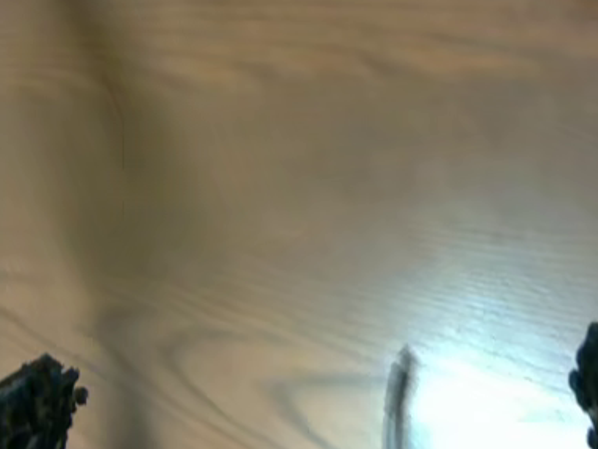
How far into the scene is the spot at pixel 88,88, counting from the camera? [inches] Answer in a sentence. Along the camera's viewing axis, the spot at pixel 88,88 is 18 inches out.
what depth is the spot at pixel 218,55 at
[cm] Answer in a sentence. Looking through the camera, the spot at pixel 218,55 is about 36 centimetres away.
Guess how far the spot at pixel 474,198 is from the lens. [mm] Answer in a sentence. From where the picture was taken, the spot at pixel 474,198 is about 276 millimetres away.
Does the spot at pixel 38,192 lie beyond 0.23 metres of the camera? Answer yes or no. yes
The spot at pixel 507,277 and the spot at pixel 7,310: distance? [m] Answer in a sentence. The segment joining the spot at pixel 507,277 and the spot at pixel 7,310 has a length of 0.51 metres.
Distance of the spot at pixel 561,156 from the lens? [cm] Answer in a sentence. Seen from the camera, the spot at pixel 561,156 lies at a depth of 25 centimetres.
